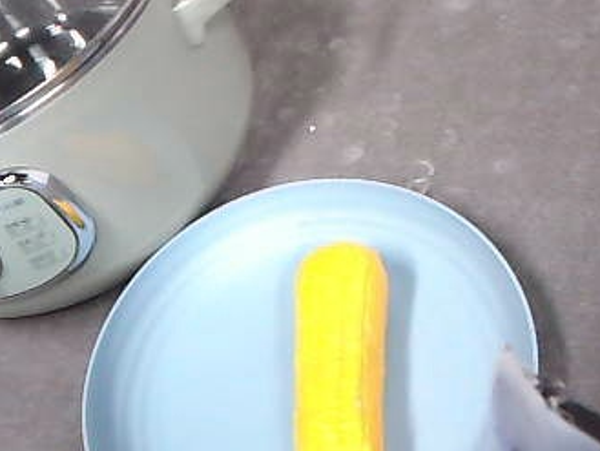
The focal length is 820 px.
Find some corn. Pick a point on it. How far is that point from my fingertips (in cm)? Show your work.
Where the fingertips would meet: at (214, 387), depth ~ 13.4 cm
Corn: at (341, 398), depth ~ 32.2 cm
Forward = object depth - fingertip depth = 32.2 - 13.4 = 18.8 cm
Right of the fingertips ~ 5.0 cm
Down from the fingertips ~ 4.1 cm
Total distance = sqrt(forward**2 + right**2 + down**2) = sqrt(18.8**2 + 5.0**2 + 4.1**2) = 19.9 cm
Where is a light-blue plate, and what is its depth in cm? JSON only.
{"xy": [185, 417], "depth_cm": 38.2}
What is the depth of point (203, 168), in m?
0.42
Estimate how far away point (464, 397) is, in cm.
34.3
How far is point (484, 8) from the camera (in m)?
0.48
